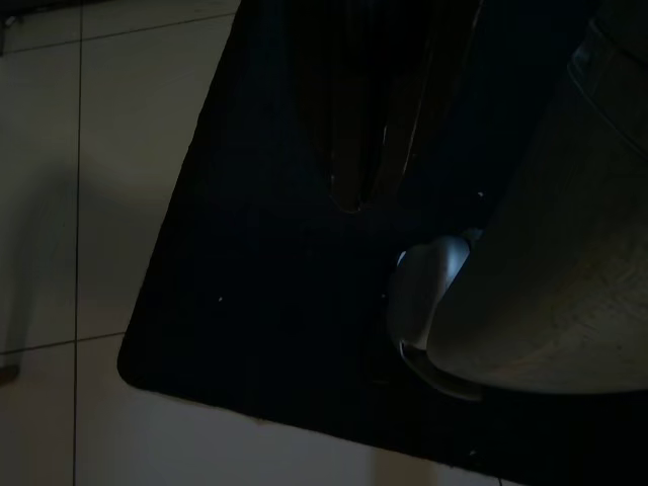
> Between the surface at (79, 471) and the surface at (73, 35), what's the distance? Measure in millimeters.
901
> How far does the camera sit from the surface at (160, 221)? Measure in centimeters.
77.0
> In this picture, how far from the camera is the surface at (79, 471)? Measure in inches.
26.6
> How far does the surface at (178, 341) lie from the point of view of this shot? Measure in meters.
0.715
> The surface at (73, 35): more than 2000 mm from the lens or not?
no
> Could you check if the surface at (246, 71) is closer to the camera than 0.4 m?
no
